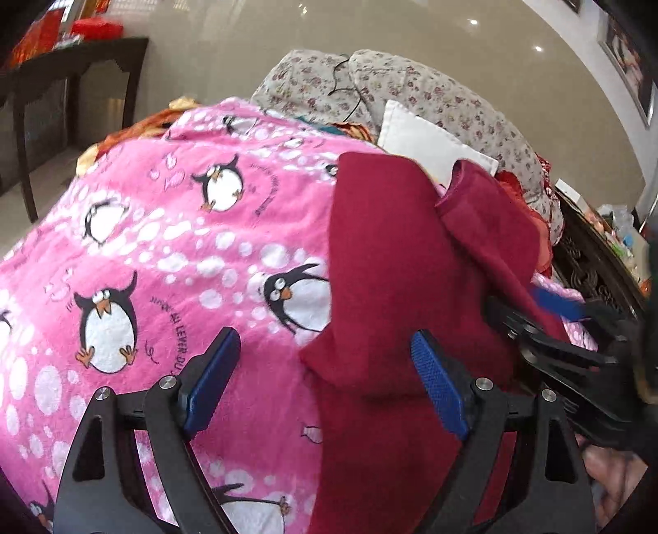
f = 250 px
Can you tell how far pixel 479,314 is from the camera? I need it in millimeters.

144 millimeters, roughly.

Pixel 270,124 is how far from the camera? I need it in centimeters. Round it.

Roughly 33 centimeters from the viewpoint.

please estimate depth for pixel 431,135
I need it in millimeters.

617 millimeters, roughly.

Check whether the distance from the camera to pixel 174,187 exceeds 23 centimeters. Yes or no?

no

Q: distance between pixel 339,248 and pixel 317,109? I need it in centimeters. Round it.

roughly 68 centimeters

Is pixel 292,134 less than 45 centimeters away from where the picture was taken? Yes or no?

yes

